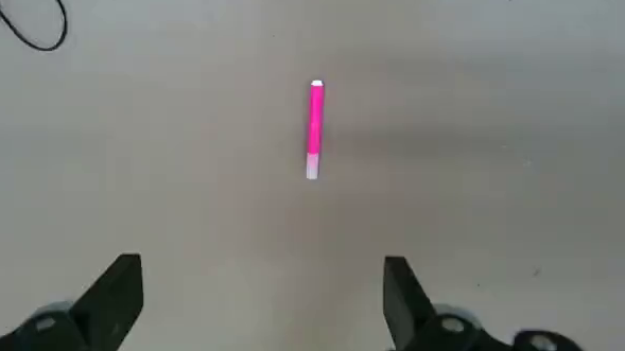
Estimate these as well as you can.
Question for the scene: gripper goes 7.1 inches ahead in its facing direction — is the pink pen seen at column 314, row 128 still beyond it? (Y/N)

Y

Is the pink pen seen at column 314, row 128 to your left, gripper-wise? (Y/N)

N

